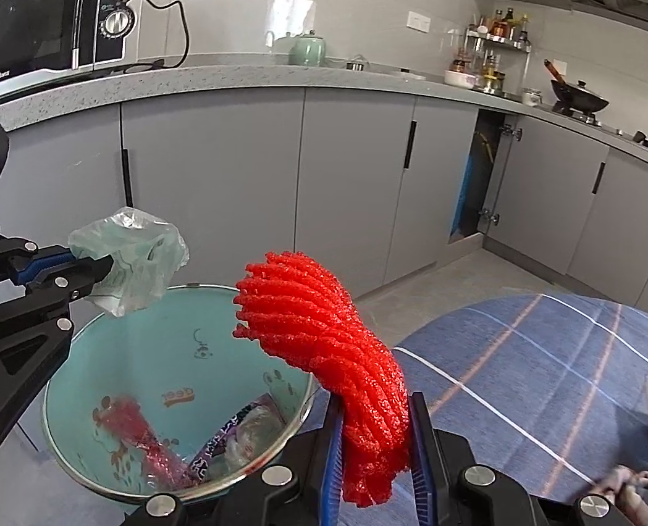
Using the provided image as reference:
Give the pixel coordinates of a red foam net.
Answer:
(334, 356)

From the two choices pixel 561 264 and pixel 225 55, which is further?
pixel 561 264

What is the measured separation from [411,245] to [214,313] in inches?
41.82

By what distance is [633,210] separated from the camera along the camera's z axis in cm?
119.8

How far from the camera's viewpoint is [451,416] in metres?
0.211

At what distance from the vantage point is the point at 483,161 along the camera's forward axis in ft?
5.456

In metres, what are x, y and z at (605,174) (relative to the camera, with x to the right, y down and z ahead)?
(1.157, -0.420, 1.263)

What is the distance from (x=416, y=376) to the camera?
0.241m

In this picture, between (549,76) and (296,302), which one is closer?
(296,302)

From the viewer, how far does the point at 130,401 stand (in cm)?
32.5

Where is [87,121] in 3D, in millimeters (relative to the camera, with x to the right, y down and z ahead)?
(-387, -238, 503)

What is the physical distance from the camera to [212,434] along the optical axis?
0.408 meters

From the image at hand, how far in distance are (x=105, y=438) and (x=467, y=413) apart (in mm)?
315

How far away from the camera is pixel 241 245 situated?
0.843 m

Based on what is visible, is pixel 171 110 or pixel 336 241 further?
pixel 336 241

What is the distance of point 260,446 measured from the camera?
1.034ft

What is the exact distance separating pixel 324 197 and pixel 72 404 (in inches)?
30.62

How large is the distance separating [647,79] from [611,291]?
3.947 feet
